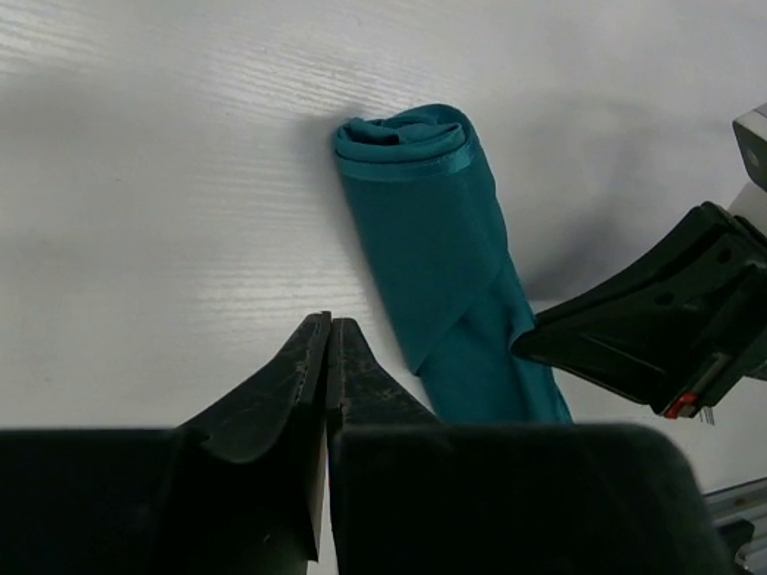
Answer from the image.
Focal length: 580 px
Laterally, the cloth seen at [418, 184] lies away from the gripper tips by 3.7 cm to the right.
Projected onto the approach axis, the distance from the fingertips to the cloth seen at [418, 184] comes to 11.4 cm.
